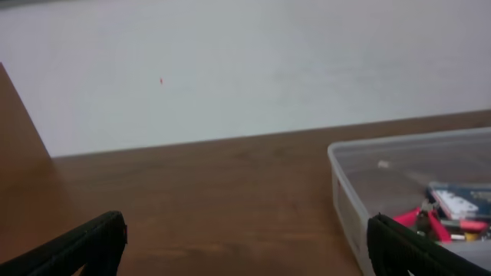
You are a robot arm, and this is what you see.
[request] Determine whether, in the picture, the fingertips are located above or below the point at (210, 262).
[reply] above
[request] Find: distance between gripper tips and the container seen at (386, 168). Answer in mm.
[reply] 336
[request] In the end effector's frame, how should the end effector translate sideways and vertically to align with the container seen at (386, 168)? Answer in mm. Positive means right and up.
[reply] (203, -126)
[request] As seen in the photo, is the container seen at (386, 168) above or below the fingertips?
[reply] above
